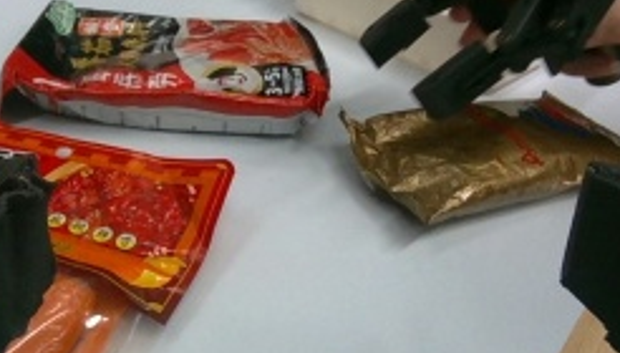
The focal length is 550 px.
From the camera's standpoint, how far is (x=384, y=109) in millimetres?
396

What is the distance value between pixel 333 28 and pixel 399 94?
0.413 feet

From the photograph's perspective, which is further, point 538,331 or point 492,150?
point 492,150

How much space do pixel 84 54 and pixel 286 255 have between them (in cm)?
21.7

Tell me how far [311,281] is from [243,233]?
42 mm

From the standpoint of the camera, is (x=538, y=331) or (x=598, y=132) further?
(x=598, y=132)

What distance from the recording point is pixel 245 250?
0.254m

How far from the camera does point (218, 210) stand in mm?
244

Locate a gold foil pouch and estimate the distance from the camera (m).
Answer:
[487,155], 0.310 m

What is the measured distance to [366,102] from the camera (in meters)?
0.402

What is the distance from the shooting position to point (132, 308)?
0.205 metres

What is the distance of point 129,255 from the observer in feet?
0.731

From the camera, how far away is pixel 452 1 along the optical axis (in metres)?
0.315

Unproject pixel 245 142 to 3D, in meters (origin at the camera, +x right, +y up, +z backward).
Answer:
(-0.040, 0.021, -0.331)

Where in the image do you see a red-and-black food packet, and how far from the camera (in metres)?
(177,66), 0.334 metres

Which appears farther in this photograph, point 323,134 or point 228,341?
point 323,134

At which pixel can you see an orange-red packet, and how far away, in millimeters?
(122, 208), 245 millimeters

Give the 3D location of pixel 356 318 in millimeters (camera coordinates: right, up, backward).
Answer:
(19, -60, -234)

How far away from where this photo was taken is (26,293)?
76 millimetres

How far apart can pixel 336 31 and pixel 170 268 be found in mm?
346
